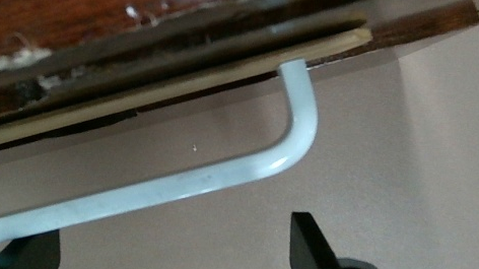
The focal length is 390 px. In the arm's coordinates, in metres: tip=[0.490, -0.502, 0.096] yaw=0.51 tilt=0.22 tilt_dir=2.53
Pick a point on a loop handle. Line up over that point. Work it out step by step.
Loop handle: pixel (176, 186)
Where the gripper would land: (200, 191)
Offset right in the picture: about 0.009 m, ignoring height (the point only appears left of the landing spot because of the viewpoint)
Offset up in the picture: about 0.026 m
Picture right, in the arm's axes = (cos(yaw), sin(yaw)) = (cos(0.51), sin(0.51)) = (0.873, 0.488)
Picture up, in the arm's axes = (-sin(yaw), cos(yaw)) = (-0.488, 0.873)
Move = offset right * picture right + offset up * picture up = 0.009 * (0.873, 0.488) + 0.026 * (-0.488, 0.873) = (-0.005, 0.027) m
Target = tip + move = (0.490, -0.502) + (-0.005, 0.027) = (0.485, -0.475) m
Distance to move = sqrt((-0.005)^2 + 0.027^2) = 0.027 m
Lined up already (within 0.02 m)? 0.027 >= 0.02, so no
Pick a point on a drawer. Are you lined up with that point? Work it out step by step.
Drawer: pixel (126, 103)
Where the gripper would land: (200, 191)
Offset right in the picture: about -0.005 m
Offset up in the picture: about 0.051 m
Picture right, in the arm's axes = (cos(yaw), sin(yaw)) = (cos(0.51), sin(0.51)) = (0.873, 0.488)
Picture up, in the arm's axes = (-sin(yaw), cos(yaw)) = (-0.488, 0.873)
Move = offset right * picture right + offset up * picture up = -0.005 * (0.873, 0.488) + 0.051 * (-0.488, 0.873) = (-0.029, 0.042) m
Target = tip + move = (0.490, -0.502) + (-0.029, 0.042) = (0.461, -0.460) m
Distance to move = sqrt((-0.029)^2 + 0.042^2) = 0.051 m
Lined up (within 0.02 m)? 0.051 >= 0.02, so no
